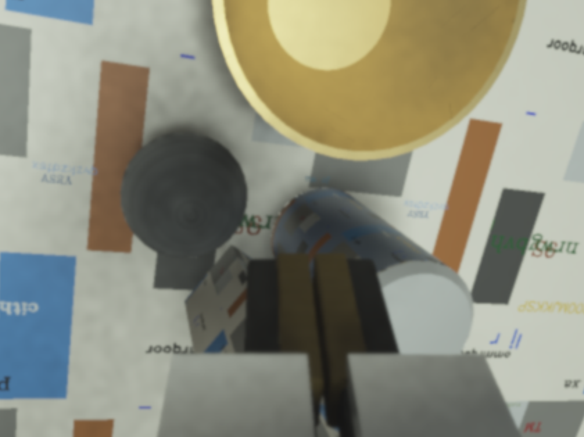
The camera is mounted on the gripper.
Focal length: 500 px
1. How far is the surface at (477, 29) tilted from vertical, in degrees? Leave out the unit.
26
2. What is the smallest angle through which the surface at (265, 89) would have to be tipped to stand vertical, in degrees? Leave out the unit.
25
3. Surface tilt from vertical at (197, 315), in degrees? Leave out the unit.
0
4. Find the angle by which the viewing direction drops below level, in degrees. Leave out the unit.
64
